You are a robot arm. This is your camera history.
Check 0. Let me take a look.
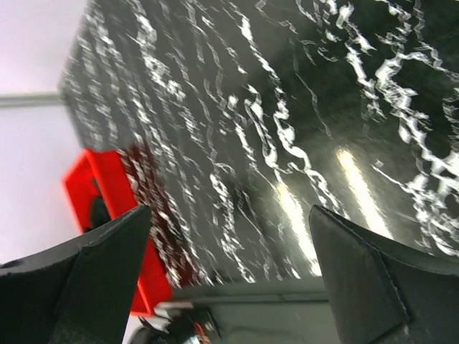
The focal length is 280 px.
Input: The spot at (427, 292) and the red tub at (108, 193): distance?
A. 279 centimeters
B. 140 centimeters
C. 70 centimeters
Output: C
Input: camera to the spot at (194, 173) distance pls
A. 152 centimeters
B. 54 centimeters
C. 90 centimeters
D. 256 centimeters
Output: B
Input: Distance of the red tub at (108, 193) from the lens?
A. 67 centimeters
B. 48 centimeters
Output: A
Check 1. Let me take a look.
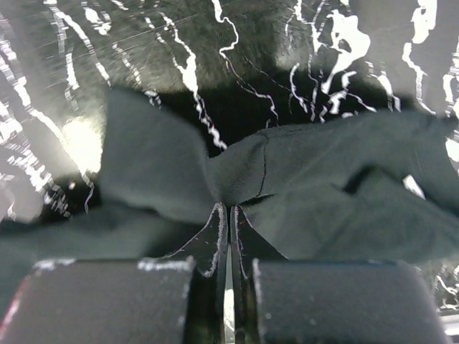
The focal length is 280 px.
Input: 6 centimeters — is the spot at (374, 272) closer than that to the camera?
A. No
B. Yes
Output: B
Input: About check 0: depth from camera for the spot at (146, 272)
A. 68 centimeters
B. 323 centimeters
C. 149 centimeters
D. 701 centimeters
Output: A
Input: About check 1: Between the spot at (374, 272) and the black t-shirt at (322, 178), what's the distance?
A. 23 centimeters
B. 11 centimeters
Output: A
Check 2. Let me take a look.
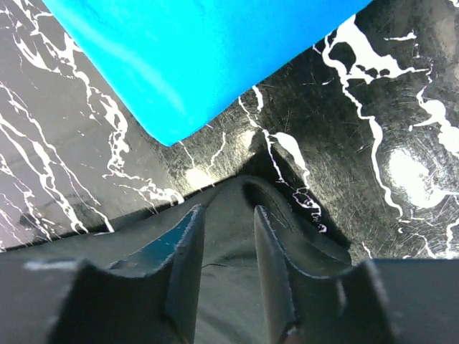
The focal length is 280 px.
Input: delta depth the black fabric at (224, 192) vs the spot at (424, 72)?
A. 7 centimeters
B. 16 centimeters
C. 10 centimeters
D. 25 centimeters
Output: A
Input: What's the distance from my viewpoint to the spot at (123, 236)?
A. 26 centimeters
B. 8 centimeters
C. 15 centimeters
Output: A
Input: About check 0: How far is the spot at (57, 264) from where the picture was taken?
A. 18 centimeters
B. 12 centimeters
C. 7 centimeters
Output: C
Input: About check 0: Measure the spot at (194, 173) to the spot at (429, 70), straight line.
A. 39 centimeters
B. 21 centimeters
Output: A
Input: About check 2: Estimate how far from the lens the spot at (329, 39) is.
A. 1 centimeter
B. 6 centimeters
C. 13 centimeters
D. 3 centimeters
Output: C
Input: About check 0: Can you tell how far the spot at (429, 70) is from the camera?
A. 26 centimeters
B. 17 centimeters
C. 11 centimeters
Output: A
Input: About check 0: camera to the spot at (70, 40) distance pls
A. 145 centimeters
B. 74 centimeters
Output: B
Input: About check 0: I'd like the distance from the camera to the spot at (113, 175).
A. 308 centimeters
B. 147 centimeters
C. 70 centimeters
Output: C
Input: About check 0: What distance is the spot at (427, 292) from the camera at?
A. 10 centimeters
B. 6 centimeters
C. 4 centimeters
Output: B
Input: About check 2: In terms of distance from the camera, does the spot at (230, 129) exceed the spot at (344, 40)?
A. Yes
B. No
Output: A
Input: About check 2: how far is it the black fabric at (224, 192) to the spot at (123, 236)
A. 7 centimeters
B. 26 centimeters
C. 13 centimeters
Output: C
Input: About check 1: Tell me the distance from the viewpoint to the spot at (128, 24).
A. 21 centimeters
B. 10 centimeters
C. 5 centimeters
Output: A
